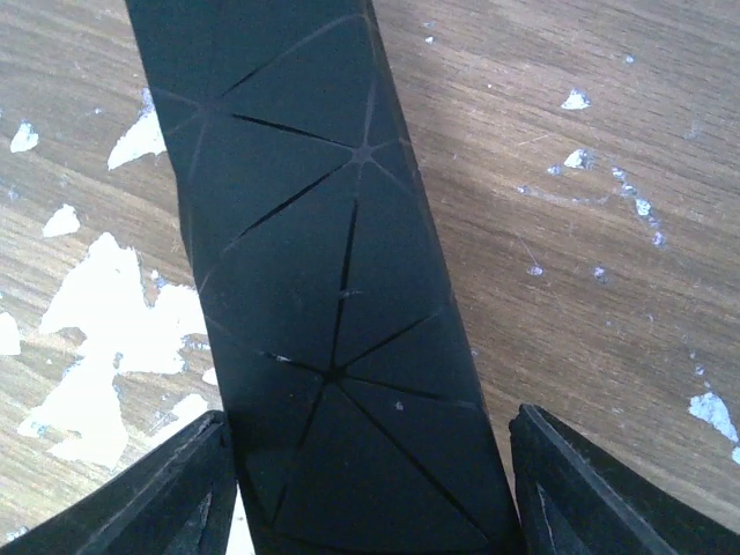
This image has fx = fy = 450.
Measured from the camera, the spot at pixel column 288, row 390 is 9 centimetres away.
By my estimate, the spot at pixel column 693, row 22 is 11 centimetres from the camera.
The range from the camera to the spot at pixel column 297, row 470 is 9 centimetres.
From where the picture was taken, the spot at pixel column 685, row 38 is about 11 centimetres away.
The spot at pixel column 288, row 390 and the spot at pixel column 57, row 164 are 10 centimetres apart.
The spot at pixel column 57, row 164 sits 13 centimetres from the camera.
The range from the camera to the spot at pixel column 128, row 342 is 12 centimetres.
